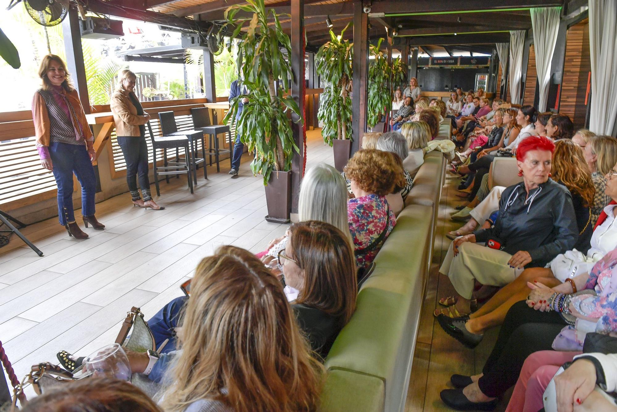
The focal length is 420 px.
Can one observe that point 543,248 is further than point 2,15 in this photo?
No

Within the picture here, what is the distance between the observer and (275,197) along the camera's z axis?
4324mm

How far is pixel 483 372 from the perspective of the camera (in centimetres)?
187

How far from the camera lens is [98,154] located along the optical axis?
193 inches

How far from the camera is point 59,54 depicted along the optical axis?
977 cm

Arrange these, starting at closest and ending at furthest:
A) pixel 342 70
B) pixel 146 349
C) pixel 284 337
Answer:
1. pixel 284 337
2. pixel 146 349
3. pixel 342 70

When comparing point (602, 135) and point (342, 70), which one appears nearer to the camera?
point (602, 135)

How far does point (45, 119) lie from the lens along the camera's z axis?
3488 millimetres

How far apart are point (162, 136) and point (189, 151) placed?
0.44 meters

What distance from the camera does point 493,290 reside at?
272cm

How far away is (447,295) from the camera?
293 cm

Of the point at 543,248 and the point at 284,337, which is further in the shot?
the point at 543,248

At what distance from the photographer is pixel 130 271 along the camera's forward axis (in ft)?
10.5

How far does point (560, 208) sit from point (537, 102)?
5.90 metres

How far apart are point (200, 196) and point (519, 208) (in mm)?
3937

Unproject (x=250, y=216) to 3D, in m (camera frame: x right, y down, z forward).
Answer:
(-0.64, 0.11, 4.56)

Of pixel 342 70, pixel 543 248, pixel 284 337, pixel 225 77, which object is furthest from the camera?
pixel 225 77

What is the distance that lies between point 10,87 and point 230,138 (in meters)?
7.62

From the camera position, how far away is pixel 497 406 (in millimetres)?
1912

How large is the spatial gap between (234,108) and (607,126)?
353 cm

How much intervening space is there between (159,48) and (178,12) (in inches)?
123

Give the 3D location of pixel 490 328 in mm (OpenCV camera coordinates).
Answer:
(939, 629, 2158)

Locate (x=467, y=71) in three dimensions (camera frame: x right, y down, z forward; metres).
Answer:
(7.14, -6.04, 18.81)
